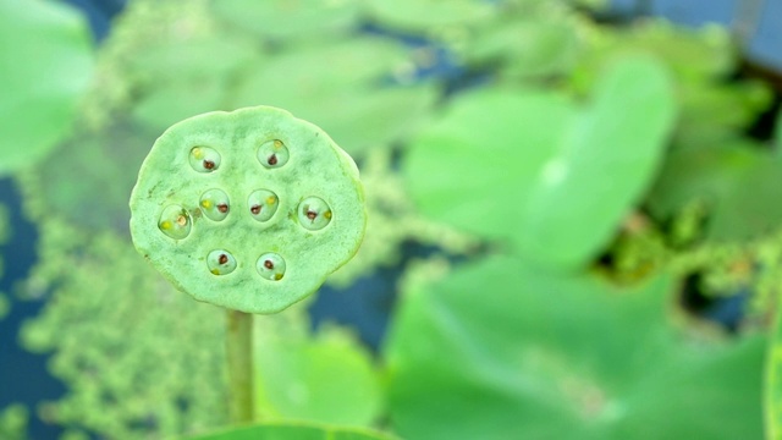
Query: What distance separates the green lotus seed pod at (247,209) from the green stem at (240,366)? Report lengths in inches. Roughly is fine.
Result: about 3 inches
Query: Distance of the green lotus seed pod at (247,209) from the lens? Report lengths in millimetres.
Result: about 378 millimetres
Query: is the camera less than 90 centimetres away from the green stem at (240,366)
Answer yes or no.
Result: yes
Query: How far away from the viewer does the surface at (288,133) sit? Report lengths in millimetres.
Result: about 371 millimetres
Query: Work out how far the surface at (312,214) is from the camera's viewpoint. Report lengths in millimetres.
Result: about 374 millimetres
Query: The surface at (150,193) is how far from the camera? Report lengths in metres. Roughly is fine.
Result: about 0.38 metres
